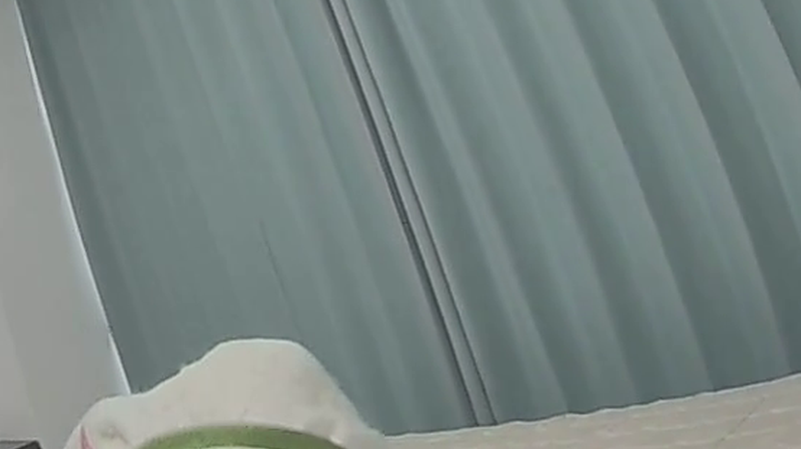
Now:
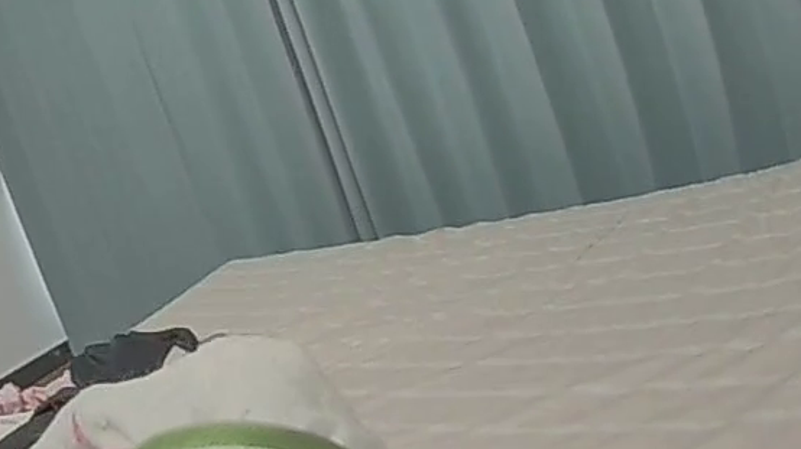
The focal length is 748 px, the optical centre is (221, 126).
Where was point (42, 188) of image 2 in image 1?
[151, 351]
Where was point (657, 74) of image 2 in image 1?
[786, 248]
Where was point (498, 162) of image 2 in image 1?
[625, 348]
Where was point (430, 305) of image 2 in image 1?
out of view
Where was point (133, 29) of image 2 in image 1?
[249, 199]
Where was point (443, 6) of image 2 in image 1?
[563, 182]
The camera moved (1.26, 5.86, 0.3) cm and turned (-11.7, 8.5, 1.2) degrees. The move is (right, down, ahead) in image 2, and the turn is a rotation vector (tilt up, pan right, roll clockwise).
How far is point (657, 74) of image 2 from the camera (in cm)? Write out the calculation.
Match in image 1: (786, 248)
Lens distortion: too large to triangulate
Estimated depth ≈ 154.7 cm
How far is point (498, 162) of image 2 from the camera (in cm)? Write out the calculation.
Match in image 1: (625, 348)
Lens distortion: too large to triangulate
Estimated depth ≈ 183.8 cm
